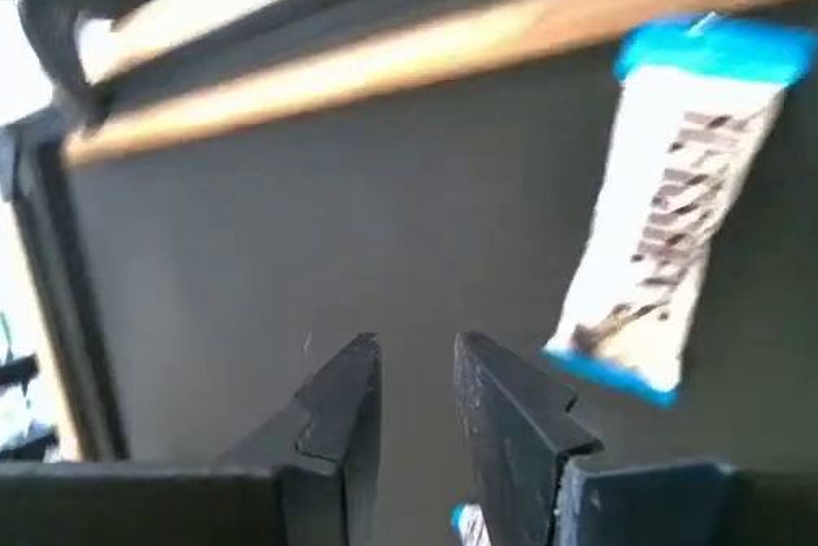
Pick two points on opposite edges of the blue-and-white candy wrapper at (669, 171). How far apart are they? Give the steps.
Real span: about 9.2 cm
Endpoints: (585, 378), (731, 20)
Span in pixels = sqrt((731 - 585)^2 + (378 - 20)^2) = 387 px
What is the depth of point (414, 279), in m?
0.187
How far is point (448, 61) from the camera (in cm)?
15.7
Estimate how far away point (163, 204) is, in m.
0.281
